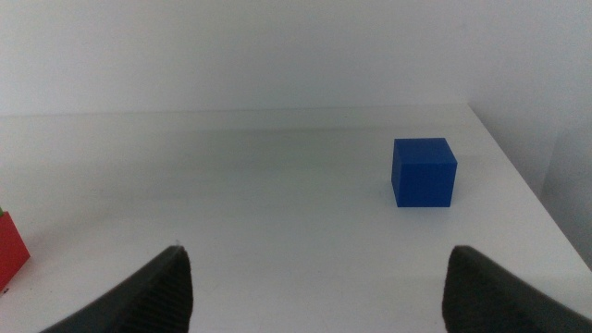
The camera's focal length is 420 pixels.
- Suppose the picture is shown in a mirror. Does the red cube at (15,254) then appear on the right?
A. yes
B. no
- A
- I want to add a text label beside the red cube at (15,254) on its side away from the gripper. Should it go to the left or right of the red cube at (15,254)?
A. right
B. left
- B
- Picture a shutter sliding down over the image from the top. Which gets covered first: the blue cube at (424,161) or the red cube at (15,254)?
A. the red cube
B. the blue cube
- B
